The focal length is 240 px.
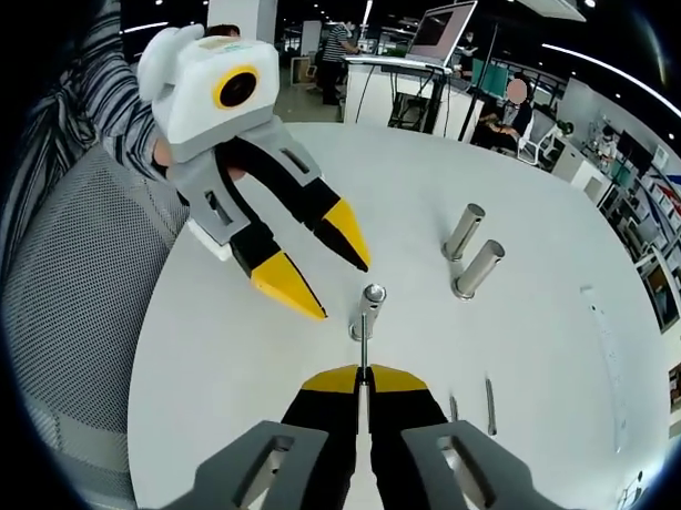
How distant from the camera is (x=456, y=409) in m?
0.136

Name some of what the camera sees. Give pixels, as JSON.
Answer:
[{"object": "thin cotter pin", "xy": [364, 340]}]

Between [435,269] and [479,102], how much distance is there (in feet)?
6.811

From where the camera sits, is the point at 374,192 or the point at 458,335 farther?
the point at 374,192

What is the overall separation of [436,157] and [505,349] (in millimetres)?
364

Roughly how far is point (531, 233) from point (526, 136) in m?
2.126

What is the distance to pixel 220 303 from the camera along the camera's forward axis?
18.6 cm

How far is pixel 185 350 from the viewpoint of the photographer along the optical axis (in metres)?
0.153

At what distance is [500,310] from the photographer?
0.640 ft

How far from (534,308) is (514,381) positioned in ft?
0.324

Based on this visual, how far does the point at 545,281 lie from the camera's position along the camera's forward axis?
0.224 metres

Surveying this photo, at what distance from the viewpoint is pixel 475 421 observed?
0.127 metres

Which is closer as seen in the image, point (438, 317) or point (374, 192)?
point (438, 317)

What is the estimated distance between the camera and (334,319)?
0.185 m

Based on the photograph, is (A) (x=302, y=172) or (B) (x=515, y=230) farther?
(B) (x=515, y=230)

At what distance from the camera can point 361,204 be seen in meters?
0.282

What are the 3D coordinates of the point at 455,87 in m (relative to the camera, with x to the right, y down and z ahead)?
(1.015, -1.549, 1.535)

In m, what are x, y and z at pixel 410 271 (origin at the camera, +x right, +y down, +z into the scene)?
(0.069, 0.016, 0.222)
